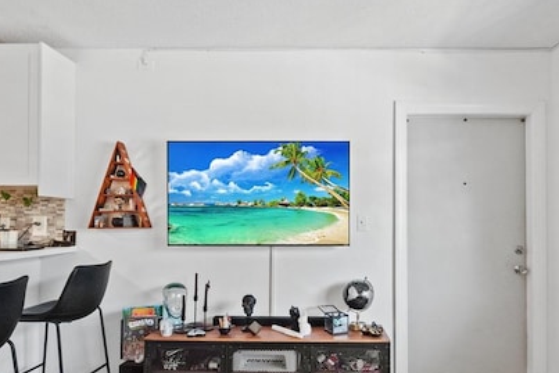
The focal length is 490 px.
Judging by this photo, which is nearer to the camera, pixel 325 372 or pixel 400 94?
pixel 325 372

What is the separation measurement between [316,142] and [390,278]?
3.50 ft

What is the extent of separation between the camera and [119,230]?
3.36 m

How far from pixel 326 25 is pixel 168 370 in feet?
7.66

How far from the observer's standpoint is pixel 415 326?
3.49 metres

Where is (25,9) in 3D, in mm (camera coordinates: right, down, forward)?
(-1473, -1026, 2807)

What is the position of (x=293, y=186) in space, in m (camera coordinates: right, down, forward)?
(0.09, 0.00, 3.31)

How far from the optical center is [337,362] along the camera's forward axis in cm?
293

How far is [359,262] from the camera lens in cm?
340

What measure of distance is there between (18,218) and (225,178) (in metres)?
1.50

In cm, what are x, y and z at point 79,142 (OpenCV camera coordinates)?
(-142, -31, 340)

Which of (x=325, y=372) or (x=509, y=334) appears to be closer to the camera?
(x=325, y=372)

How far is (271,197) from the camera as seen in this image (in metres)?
3.31

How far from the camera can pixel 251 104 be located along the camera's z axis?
11.3 feet

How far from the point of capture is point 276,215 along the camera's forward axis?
130 inches

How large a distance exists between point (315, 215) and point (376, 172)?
0.54m

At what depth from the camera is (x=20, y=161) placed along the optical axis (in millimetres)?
3001

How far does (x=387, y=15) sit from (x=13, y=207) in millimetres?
2791

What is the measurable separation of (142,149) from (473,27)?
2293 mm

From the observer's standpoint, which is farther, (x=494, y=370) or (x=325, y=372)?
(x=494, y=370)

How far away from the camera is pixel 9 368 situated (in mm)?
2916
